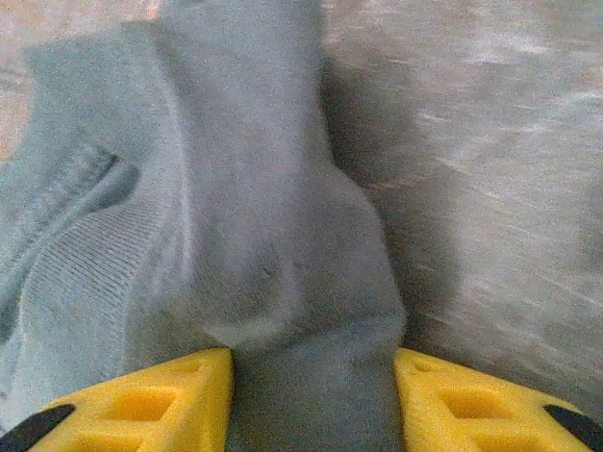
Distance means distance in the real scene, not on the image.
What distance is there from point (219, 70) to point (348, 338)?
78 millimetres

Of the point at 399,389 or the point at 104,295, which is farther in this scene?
the point at 104,295

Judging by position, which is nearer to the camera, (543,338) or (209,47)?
(543,338)

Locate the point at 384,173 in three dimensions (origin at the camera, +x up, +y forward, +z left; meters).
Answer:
(0.014, 0.100, -0.022)

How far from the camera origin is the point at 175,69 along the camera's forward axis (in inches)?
4.21

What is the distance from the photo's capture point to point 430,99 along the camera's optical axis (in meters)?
0.092

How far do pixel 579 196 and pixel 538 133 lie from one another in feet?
0.050

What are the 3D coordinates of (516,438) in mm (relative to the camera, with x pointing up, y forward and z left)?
(-33, 57, -33)

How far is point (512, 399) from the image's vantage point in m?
0.065

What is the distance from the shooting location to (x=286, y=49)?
0.100 m

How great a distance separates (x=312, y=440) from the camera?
80 millimetres

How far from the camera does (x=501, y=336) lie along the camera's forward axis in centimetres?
8.1

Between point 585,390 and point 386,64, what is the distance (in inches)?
3.39

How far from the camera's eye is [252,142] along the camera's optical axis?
9.3 cm

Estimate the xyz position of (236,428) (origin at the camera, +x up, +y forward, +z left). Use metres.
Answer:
(-0.048, 0.088, 0.015)

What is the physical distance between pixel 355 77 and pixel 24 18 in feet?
1.274

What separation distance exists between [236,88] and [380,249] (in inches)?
2.22

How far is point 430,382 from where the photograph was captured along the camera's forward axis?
7.2 centimetres

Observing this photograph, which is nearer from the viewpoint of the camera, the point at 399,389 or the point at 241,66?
the point at 399,389

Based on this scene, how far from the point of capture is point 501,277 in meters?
0.081
